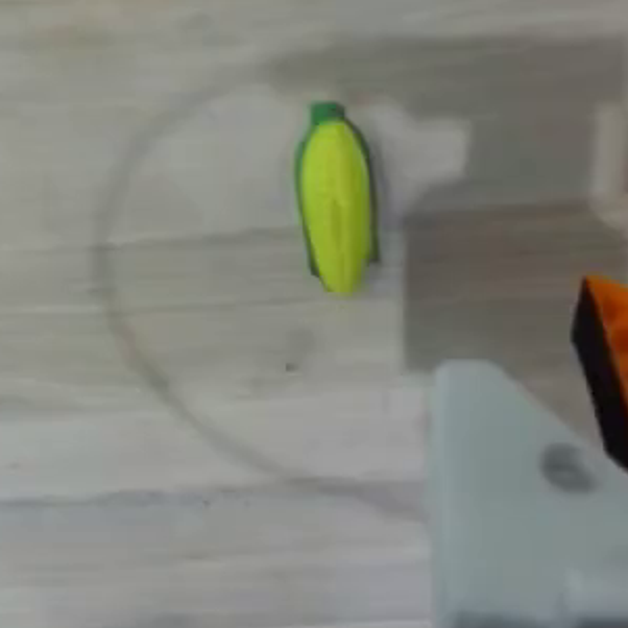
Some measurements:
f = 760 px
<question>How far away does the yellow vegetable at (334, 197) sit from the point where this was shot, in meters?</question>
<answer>About 0.353m.</answer>
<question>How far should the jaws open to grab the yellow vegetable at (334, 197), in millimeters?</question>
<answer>About 38mm.</answer>
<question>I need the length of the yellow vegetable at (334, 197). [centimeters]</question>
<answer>About 9.0cm.</answer>
